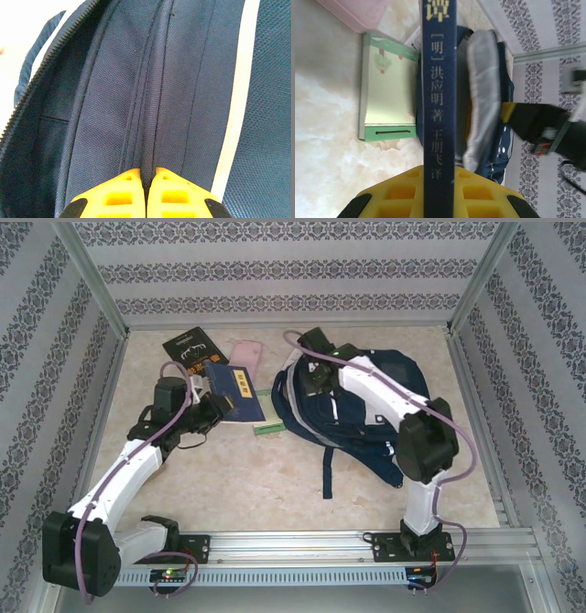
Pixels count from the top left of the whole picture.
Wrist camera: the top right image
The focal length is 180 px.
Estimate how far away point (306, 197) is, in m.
0.192
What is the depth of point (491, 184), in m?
0.069
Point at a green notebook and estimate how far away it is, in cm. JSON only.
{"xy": [388, 90], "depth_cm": 26.5}
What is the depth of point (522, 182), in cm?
73.2
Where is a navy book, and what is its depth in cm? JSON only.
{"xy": [438, 90], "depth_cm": 5.2}
